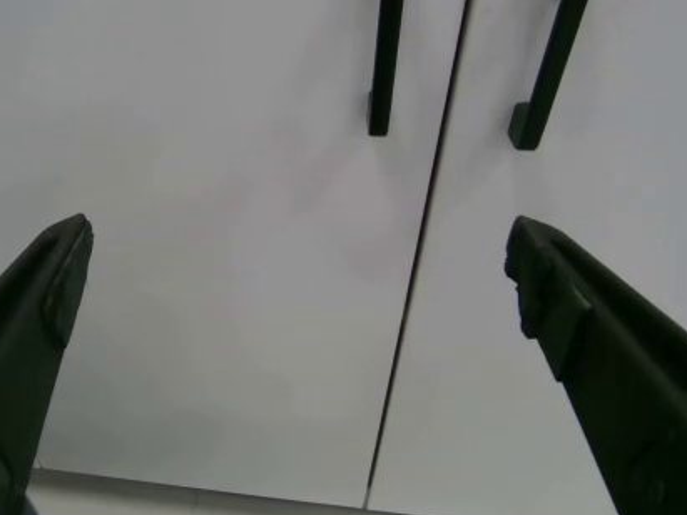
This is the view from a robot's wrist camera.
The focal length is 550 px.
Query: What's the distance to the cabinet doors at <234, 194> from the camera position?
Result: about 35 centimeters
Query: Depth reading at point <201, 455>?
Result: about 59 centimeters
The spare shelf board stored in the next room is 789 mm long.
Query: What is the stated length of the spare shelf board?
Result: The spare shelf board is stated to be 789 mm long.
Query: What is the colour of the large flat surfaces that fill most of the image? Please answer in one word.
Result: White
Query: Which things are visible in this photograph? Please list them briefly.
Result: Cabinet doors, two handles, gripper fingers
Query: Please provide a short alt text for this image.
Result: A robotic gripper faces a pair of closed cabinet doors with dark handles.
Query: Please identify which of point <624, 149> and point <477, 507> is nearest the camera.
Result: point <624, 149>
